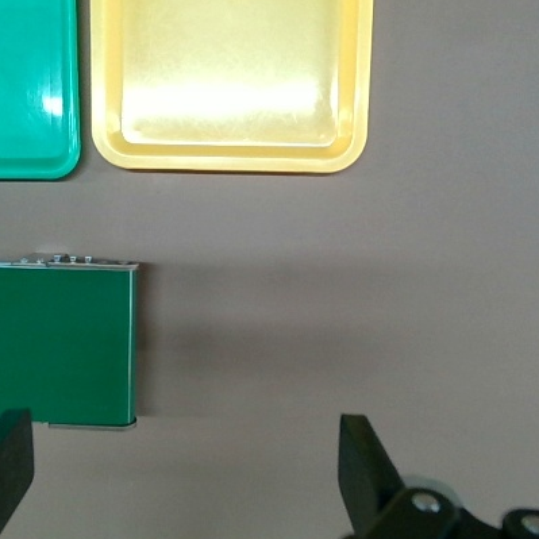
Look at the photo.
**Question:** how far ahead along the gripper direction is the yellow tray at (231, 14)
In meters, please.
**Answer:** About 0.378 m along the axis.

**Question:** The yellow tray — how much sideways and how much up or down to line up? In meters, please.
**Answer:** Adjust 0.021 m right and 0.236 m up.

